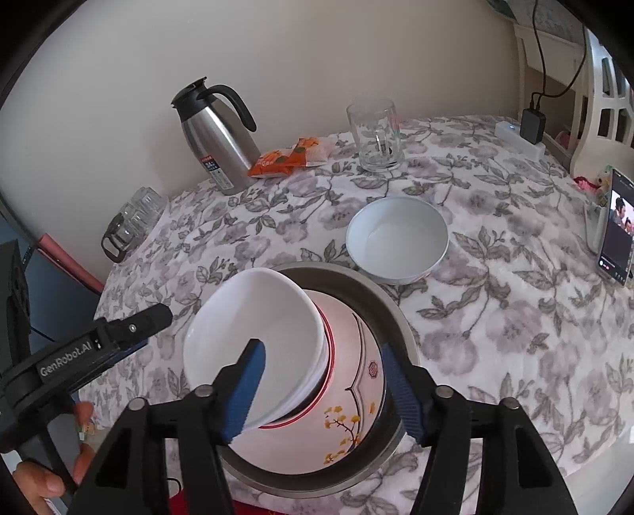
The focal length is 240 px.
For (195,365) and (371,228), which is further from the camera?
(371,228)

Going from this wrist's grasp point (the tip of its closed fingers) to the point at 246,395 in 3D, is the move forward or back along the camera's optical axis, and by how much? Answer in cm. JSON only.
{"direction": "back", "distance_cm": 4.5}

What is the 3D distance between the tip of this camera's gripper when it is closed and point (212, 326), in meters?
0.095

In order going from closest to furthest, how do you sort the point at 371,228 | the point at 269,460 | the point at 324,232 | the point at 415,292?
the point at 269,460
the point at 415,292
the point at 371,228
the point at 324,232

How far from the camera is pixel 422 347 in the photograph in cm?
23.0

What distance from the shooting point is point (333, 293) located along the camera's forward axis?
233mm

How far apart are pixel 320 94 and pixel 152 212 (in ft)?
1.846

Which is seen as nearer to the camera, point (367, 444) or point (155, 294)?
point (367, 444)

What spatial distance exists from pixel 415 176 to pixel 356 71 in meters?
0.304

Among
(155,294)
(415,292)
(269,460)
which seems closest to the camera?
(269,460)

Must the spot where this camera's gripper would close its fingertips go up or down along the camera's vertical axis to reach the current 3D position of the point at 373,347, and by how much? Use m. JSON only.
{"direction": "down", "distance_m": 0.022}

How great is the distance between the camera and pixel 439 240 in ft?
0.791

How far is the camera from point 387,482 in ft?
0.555

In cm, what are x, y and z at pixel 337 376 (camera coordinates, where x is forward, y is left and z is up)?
(21.2, -1.4, -8.9)

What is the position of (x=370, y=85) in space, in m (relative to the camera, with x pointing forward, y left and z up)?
(0.416, -0.112, 0.439)

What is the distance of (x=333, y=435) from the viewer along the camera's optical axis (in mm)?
182

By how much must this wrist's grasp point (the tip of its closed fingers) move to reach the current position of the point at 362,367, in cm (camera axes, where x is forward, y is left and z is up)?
(7.5, -3.5, -4.2)

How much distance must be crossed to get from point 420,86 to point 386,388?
1.986ft

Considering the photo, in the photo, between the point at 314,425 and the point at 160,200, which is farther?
the point at 160,200

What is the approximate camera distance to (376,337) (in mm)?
202

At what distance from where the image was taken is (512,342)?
19.4cm

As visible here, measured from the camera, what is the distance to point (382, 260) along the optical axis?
10.83 inches

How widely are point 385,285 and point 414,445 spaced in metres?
0.182

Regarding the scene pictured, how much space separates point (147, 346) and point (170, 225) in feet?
1.132

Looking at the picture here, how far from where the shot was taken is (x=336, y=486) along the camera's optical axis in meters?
0.139

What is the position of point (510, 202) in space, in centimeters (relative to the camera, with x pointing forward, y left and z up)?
(27.0, -28.4, 11.5)

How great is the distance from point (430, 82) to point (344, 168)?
0.332 m
